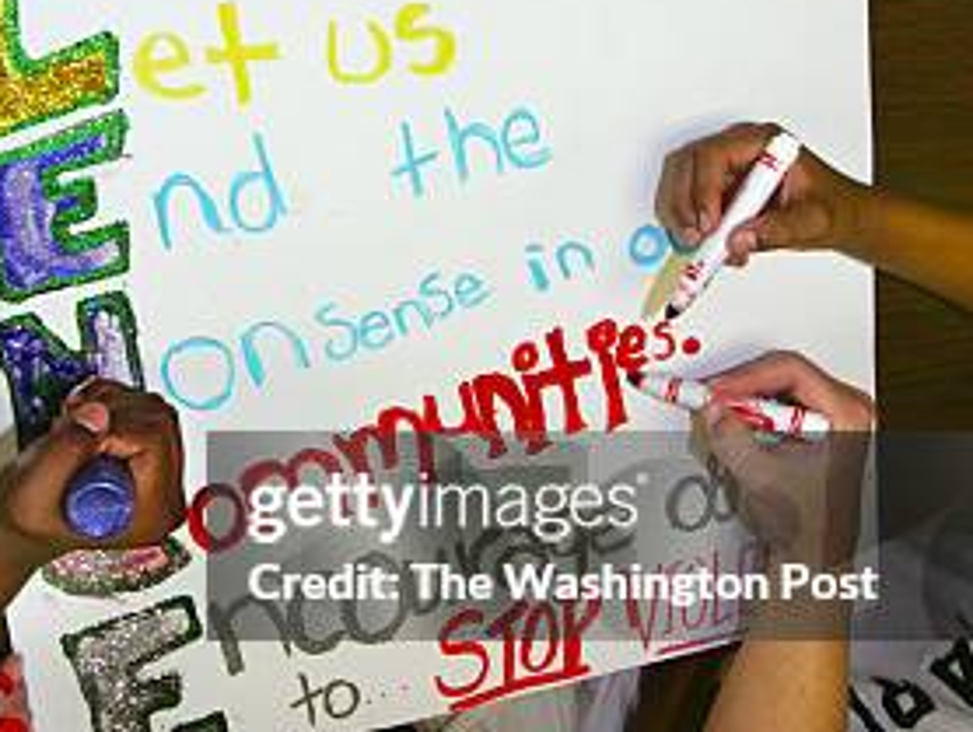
Distance of the red marker at <736, 404> from the lens?
[a] 1.21 meters
[b] 0.63 meters
[a]
Distance of pixel <50, 621> from the lens?
[a] 1.16 meters
[b] 0.33 meters
[c] 0.62 meters
[a]
Distance of pixel <845, 351> from the lens?
[a] 2.66 meters
[b] 11.76 meters
[c] 5.59 meters
[d] 1.27 meters
[d]
Distance of pixel <432, 295> from the lens?
[a] 1.18 meters
[b] 0.70 meters
[c] 0.25 meters
[d] 0.42 meters
[a]
